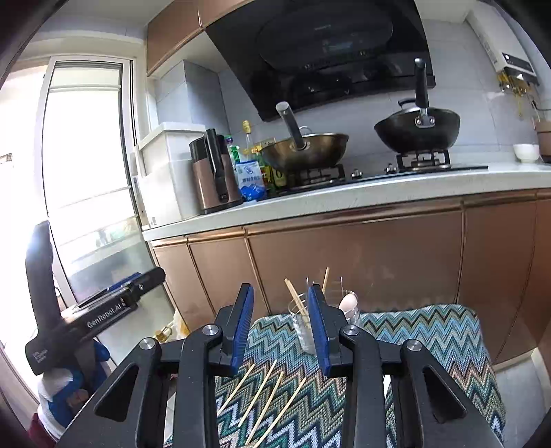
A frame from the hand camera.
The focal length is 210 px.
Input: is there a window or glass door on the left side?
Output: yes, there is
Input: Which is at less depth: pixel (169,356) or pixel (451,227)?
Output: Pixel (169,356) sits closer.
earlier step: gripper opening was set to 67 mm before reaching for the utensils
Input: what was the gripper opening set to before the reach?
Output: it was set to 67 mm.
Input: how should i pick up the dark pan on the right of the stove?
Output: grab it by its long upright handle and keep it level, and watch out in case it's hot.
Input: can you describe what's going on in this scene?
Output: it's a kitchen counter with a stove, two pans and a range hood above. in front there's a patterned zigzag cloth with a clear container of utensils and some long thin sticks lying on it. robot gripper fingers show at the bottom, and another robot arm is on the left.
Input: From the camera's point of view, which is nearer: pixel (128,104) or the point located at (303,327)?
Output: The point located at (303,327) is closer to the camera.
